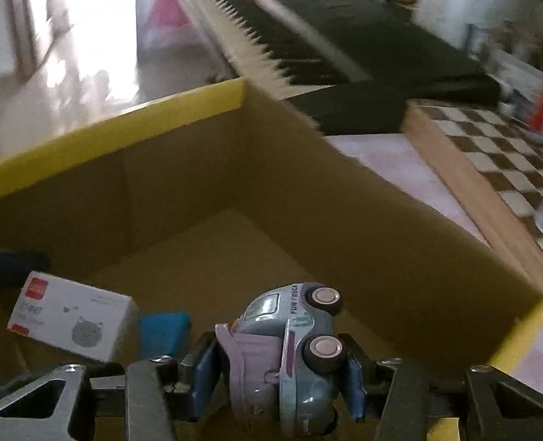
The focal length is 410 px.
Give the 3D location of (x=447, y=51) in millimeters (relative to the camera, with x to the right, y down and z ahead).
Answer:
(275, -270, 564)

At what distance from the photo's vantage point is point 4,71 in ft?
6.786

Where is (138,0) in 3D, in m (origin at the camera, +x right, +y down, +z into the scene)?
(-0.787, -1.319, 2.094)

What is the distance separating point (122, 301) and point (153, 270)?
0.452ft

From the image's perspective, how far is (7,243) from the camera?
213 mm

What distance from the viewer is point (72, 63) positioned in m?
2.338

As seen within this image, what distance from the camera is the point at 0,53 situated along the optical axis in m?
1.978

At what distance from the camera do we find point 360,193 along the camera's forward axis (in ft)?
0.733

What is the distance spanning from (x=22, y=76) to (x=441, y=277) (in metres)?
2.719

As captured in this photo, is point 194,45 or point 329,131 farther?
point 194,45

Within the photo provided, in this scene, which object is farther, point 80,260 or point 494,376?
point 80,260

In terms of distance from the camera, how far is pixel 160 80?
2.156 meters

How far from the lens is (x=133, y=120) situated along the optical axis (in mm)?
232

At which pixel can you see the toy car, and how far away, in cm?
(290, 358), 11.8 cm

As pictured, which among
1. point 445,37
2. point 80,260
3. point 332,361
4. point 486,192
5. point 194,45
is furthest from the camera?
point 194,45

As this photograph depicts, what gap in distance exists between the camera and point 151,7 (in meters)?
2.146

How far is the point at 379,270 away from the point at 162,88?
2.109m

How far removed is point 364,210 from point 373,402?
0.146 m
